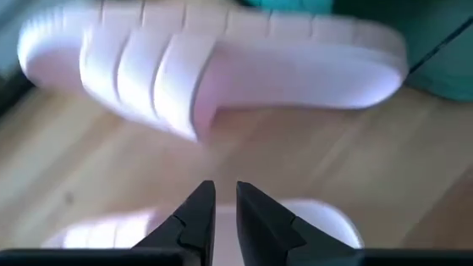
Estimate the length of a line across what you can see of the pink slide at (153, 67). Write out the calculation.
Physical size ≈ 24.7 cm
Edges: (18, 55), (396, 90)
Size in the image = √((396 - 18)² + (90 - 55)²) = 380 px
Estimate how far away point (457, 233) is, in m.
0.191
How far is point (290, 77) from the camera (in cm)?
18.6
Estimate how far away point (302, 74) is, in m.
0.180
